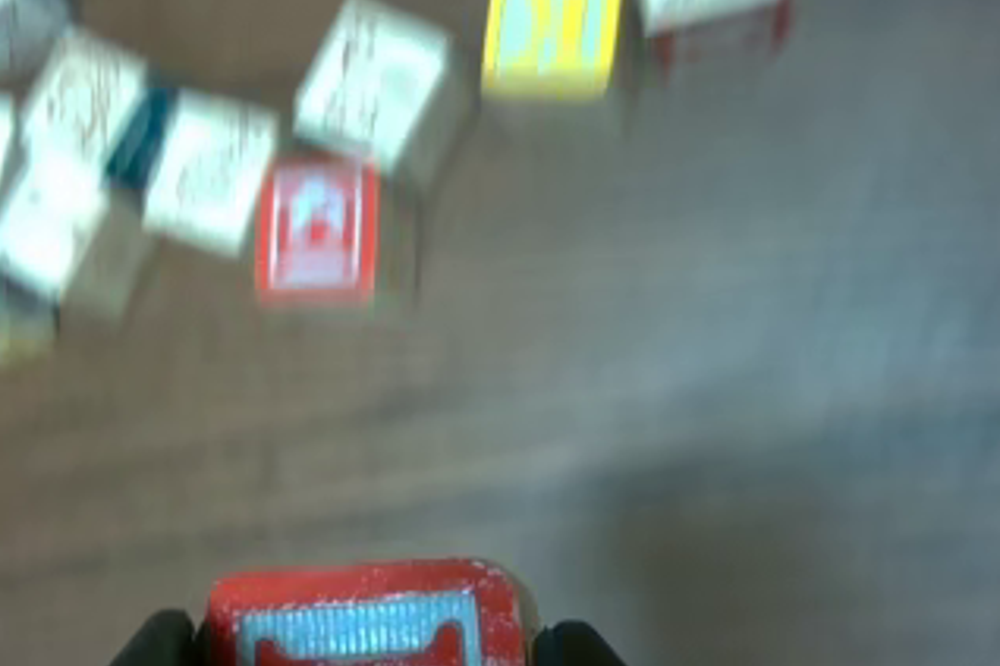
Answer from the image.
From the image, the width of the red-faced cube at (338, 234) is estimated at 3.7 centimetres.
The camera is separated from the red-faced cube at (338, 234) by 23.4 centimetres.
